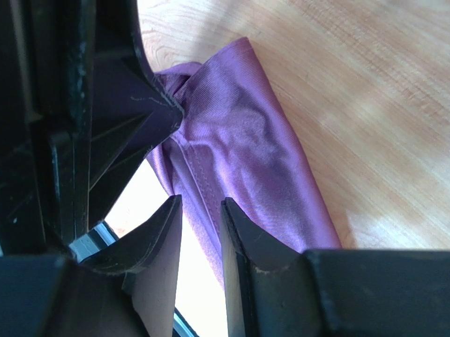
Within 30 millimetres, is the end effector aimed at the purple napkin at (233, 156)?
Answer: Yes
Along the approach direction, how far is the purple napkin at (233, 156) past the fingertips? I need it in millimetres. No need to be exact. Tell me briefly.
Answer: Approximately 22 millimetres.
